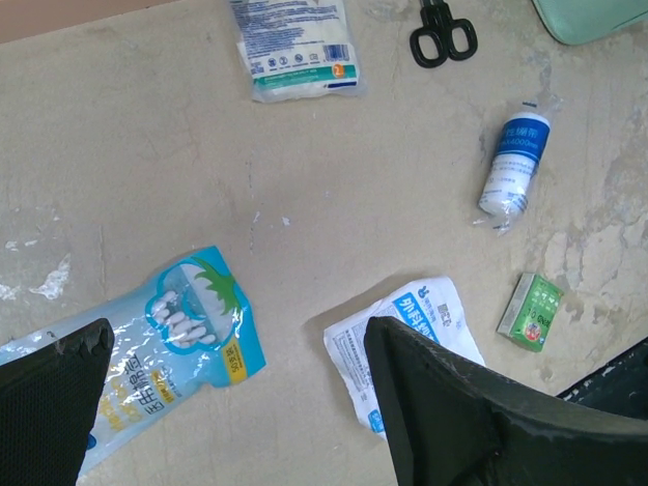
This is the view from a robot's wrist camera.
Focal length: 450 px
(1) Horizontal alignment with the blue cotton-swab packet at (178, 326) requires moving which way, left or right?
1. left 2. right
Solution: 1
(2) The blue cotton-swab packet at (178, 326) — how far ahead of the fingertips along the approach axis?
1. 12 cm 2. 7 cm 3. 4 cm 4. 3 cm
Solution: 2
